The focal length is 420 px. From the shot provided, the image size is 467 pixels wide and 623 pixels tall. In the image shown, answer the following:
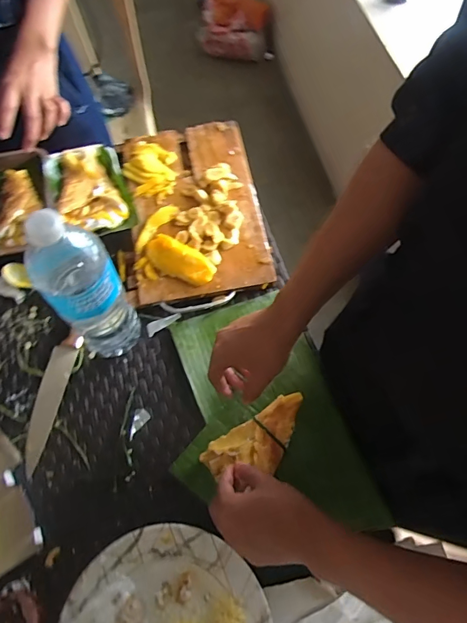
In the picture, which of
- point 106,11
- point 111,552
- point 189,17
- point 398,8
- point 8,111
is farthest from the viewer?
point 189,17

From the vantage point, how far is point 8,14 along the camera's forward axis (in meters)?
0.572

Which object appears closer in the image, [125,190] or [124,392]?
[124,392]

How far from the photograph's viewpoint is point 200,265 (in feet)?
2.014

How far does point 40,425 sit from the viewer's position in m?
0.539

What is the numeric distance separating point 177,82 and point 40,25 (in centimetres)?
128.3

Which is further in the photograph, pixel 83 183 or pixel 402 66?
pixel 402 66

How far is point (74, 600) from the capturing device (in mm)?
446

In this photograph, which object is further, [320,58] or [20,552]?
[320,58]

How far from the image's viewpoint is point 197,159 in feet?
2.329

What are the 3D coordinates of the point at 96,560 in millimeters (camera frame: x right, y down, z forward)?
(-150, 272, 465)

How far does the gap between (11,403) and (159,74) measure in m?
1.608

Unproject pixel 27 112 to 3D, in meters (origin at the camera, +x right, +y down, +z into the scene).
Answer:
(-0.272, -0.262, 0.560)

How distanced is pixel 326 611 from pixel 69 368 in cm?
41.8

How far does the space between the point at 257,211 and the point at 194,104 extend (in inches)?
52.81

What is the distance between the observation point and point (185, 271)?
24.20 inches

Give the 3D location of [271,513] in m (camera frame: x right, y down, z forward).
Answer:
(0.036, 0.191, 0.402)

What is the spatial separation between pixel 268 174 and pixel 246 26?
0.598 metres

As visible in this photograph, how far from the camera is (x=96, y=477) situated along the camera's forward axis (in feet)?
1.695

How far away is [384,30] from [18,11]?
3.432ft

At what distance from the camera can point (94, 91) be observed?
3.800ft

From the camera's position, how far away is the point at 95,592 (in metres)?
0.454

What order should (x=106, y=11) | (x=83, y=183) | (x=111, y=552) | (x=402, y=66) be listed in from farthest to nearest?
(x=106, y=11) → (x=402, y=66) → (x=83, y=183) → (x=111, y=552)
